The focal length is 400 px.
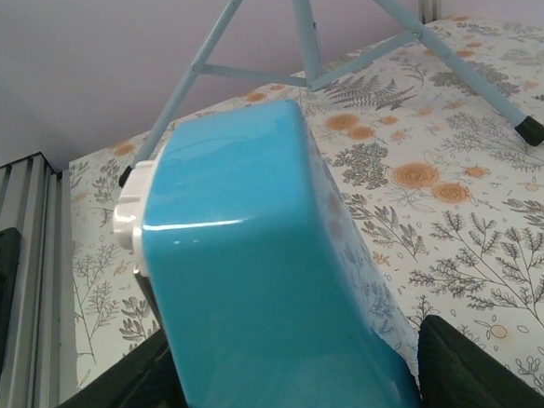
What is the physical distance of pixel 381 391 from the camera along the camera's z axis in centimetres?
6.9

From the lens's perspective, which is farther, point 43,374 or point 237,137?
point 43,374

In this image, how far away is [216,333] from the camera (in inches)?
2.47

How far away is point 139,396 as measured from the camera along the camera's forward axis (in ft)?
0.23

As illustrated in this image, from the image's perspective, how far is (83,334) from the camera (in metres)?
0.32

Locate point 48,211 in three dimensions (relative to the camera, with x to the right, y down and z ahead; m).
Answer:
(-0.265, 0.009, 0.496)

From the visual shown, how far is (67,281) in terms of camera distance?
375 millimetres

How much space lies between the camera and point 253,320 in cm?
6.1

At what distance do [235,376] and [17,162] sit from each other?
2.190 ft

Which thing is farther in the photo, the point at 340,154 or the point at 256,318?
the point at 340,154

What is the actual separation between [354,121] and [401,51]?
23.0 cm

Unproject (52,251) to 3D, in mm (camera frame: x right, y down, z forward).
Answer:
(-221, 48, 421)

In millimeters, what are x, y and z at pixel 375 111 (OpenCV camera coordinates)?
(129, -115, 486)

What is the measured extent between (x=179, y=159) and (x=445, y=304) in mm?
237

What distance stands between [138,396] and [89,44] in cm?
60.8

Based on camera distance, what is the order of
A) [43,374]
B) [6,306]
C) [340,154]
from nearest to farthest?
1. [43,374]
2. [6,306]
3. [340,154]

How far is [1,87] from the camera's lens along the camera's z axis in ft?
1.84

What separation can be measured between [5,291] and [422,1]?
0.79 m

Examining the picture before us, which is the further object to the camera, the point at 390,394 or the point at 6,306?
the point at 6,306

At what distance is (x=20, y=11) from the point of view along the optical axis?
0.53 metres

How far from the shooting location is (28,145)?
0.61 meters

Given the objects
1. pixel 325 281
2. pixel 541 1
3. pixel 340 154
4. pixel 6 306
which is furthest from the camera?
pixel 541 1

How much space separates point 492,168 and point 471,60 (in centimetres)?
26.9
